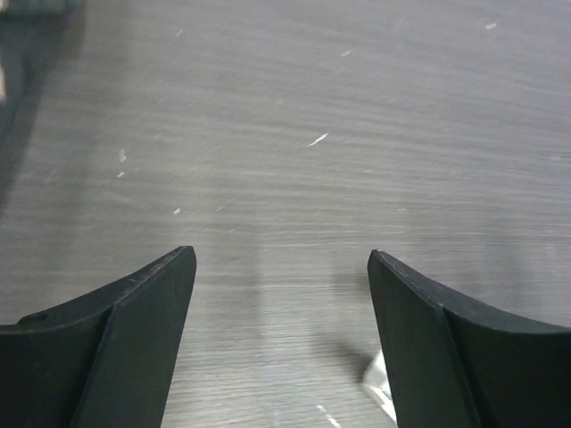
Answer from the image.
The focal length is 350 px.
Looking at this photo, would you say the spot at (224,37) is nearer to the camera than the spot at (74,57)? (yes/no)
No.
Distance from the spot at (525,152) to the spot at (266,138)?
34.6 centimeters.
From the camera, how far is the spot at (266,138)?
34.3 centimeters.
